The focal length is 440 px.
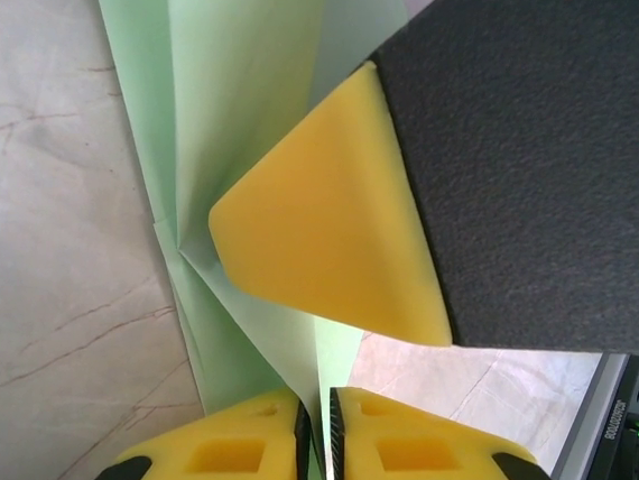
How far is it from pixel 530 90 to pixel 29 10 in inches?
2.77

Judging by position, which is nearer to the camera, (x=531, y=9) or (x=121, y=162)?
(x=531, y=9)

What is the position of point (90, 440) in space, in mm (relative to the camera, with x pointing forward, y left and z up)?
(69, 37, -32)

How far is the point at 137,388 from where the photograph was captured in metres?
0.075

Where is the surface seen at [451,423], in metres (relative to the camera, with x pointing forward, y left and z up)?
(0.072, -0.022, -0.030)

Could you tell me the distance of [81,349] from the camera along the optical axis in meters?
0.069

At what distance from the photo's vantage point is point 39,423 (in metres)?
0.064

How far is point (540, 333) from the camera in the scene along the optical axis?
51 millimetres

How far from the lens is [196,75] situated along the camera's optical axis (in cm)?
8.5

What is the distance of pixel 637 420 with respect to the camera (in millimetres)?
318

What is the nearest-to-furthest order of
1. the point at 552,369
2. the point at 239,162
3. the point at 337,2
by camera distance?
the point at 239,162 → the point at 337,2 → the point at 552,369

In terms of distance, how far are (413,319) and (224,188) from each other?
0.050 metres

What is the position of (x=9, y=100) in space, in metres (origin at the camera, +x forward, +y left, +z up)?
(0.063, 0.045, 0.020)

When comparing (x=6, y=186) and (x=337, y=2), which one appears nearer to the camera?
(x=6, y=186)

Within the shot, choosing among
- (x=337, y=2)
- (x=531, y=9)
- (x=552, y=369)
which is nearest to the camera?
(x=531, y=9)

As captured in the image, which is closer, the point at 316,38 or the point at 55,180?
the point at 55,180

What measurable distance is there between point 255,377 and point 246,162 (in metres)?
0.046

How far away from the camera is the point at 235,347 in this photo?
3.51 inches

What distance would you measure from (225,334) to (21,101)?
5.2cm

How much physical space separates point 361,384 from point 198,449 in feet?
0.198

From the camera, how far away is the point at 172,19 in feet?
0.264

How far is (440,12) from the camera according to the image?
4.5 cm
